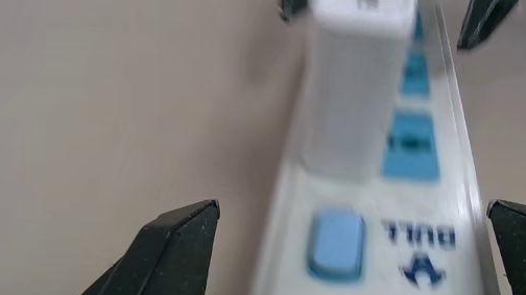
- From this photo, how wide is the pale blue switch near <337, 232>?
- 13mm
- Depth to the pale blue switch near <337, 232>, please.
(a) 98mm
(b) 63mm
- (a)
